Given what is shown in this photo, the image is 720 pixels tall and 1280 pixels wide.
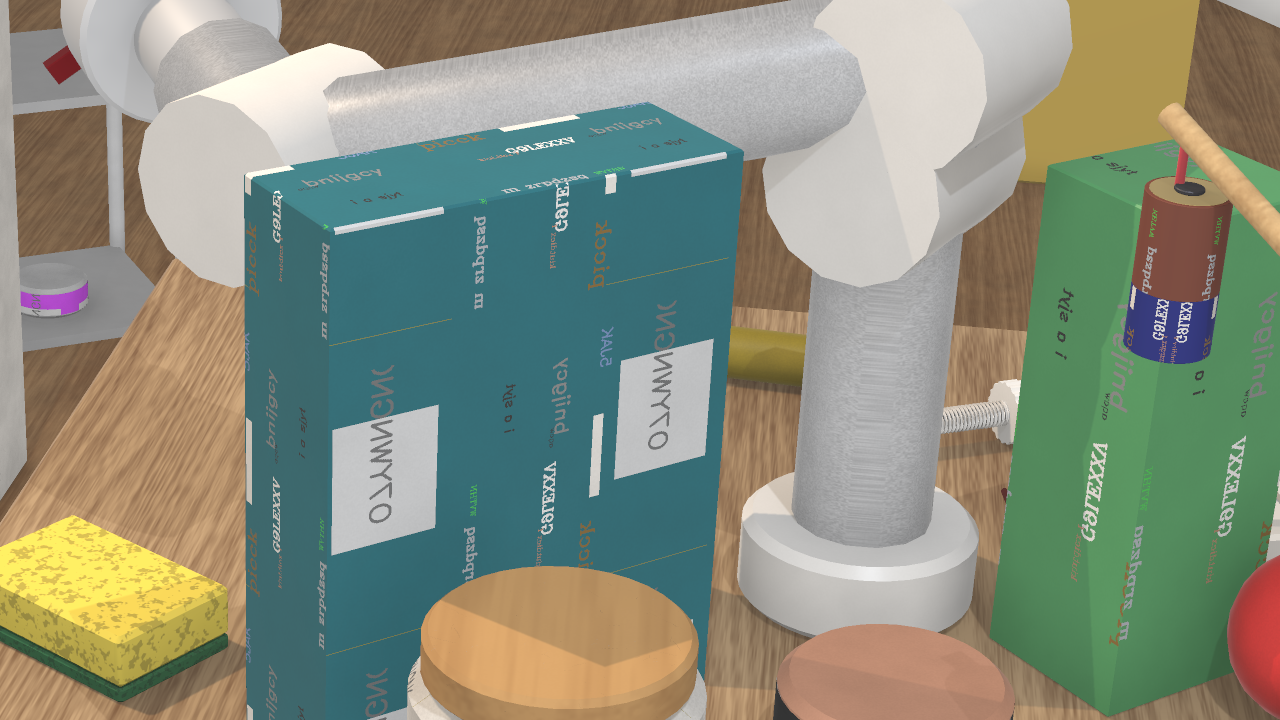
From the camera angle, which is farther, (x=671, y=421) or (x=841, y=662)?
(x=841, y=662)

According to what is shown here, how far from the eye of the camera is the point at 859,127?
985 millimetres

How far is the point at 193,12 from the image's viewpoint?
1072 mm

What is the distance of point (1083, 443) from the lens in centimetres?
100.6

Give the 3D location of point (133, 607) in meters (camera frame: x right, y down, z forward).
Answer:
(-0.186, 0.091, 1.005)

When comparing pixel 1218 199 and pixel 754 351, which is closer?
pixel 1218 199

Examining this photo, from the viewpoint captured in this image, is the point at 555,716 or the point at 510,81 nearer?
the point at 555,716

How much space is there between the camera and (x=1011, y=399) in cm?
122.5

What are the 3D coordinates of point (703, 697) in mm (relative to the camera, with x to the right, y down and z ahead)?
(19, 100, 814)

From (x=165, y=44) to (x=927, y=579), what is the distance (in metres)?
0.362

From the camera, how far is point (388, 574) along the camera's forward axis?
86.0 cm

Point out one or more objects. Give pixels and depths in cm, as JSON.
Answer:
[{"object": "battery", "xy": [1177, 270], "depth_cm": 79.7}]

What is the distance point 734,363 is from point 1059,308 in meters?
0.289

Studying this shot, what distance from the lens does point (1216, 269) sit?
800mm

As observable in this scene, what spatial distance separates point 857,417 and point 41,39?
2.191 meters

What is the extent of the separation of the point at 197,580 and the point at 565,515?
19.6cm

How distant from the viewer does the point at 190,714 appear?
991 millimetres

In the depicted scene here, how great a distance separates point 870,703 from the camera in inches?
37.68
